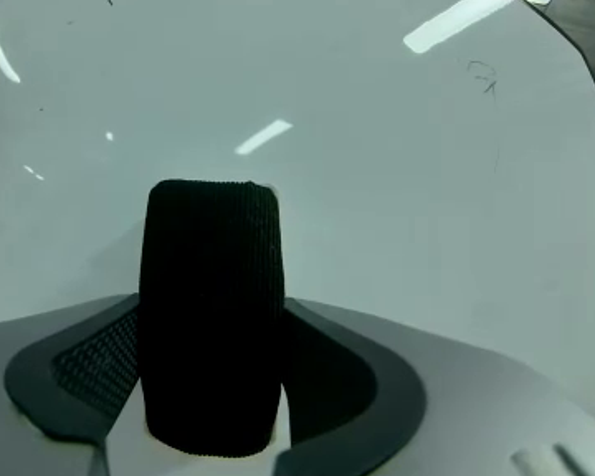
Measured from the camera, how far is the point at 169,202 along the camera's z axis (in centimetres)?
8.3

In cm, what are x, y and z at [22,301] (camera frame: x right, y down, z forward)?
(-14.2, 4.5, 8.4)

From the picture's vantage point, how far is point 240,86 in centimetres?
11.7

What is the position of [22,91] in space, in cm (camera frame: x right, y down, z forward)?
(-17.8, -9.2, 8.0)

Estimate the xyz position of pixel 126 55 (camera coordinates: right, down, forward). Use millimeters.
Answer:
(-99, -111, 101)

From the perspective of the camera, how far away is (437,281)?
0.491 feet

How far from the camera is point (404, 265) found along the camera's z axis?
142 mm

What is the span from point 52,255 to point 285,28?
19.4 centimetres

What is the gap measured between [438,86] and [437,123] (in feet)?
0.098

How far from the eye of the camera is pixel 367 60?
0.137 meters

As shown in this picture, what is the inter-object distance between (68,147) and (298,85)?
0.450 ft

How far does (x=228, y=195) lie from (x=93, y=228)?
0.076 meters

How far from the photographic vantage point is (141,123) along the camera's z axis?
103 mm

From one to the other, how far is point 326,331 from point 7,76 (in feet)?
0.829

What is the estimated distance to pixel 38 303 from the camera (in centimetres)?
8.7

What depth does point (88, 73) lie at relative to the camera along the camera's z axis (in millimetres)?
94

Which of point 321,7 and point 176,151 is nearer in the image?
point 176,151

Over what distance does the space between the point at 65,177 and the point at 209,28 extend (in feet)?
0.419

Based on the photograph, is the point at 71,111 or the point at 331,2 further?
the point at 331,2

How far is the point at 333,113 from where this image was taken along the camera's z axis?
0.129 metres

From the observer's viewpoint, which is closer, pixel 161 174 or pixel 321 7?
pixel 161 174
